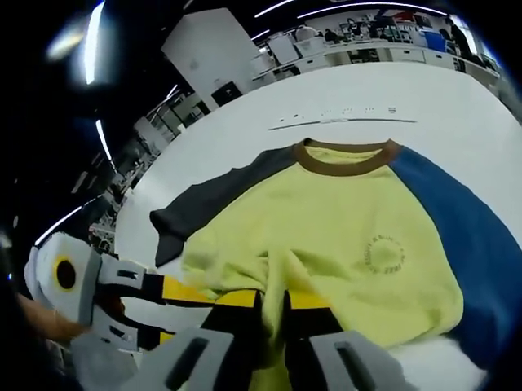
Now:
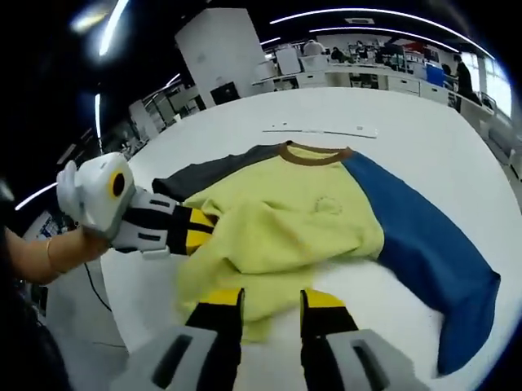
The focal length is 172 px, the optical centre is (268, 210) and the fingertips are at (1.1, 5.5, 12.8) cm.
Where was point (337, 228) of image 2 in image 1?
[401, 302]
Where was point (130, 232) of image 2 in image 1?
[102, 322]
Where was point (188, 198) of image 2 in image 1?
[190, 237]
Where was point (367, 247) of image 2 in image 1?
[442, 327]
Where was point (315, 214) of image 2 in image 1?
[367, 274]
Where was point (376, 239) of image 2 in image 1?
[455, 315]
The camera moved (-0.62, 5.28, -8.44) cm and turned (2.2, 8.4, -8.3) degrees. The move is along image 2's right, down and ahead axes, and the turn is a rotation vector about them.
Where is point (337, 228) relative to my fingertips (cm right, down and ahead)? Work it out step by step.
In image 1: (401, 302)
Lens distortion: too large to triangulate
Depth ≈ 17.2 cm
Right of the camera ≈ 7.3 cm
Down from the camera ≈ 2.0 cm
From the fingertips = (right, down, depth) - fingertips = (7.3, 2.0, 17.2) - (1.1, 5.5, 12.8) = (6.2, -3.5, 4.4) cm
Would the fingertips close on that exact spot? no
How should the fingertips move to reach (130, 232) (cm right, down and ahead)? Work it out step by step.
In image 1: (102, 322)
Lens distortion: too large to triangulate
Depth ≈ 13.7 cm
Right of the camera ≈ -14.6 cm
Down from the camera ≈ 2.4 cm
From the fingertips = (right, down, depth) - fingertips = (-14.6, 2.4, 13.7) - (1.1, 5.5, 12.8) = (-15.7, -3.1, 0.9) cm
Would the fingertips close on that exact spot? no
